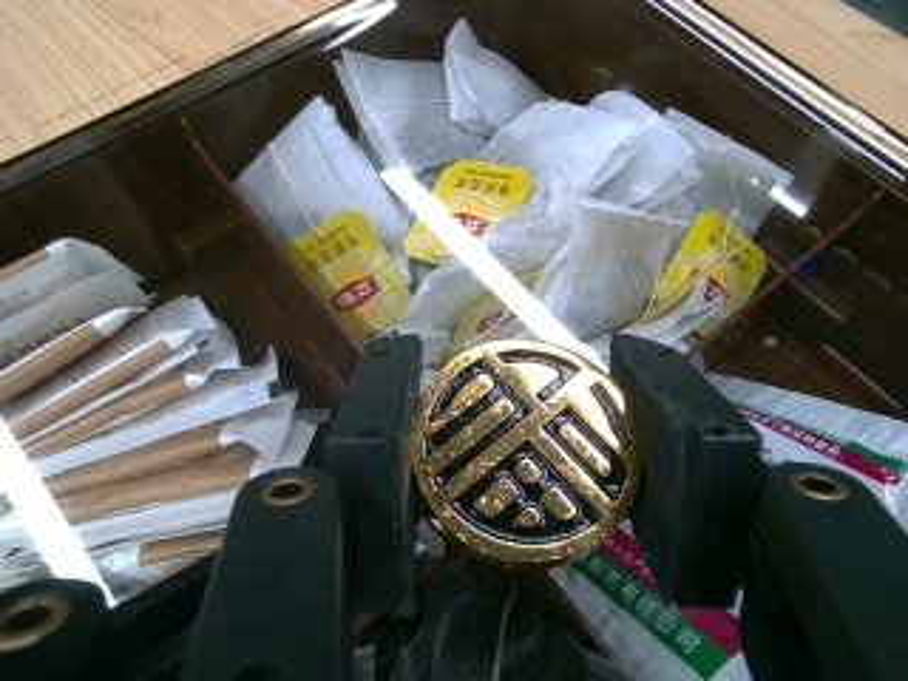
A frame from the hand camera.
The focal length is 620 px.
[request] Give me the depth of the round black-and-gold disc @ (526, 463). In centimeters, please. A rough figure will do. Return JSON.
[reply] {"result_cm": 8}
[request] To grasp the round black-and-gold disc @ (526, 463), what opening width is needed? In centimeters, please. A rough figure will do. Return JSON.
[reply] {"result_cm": 3}
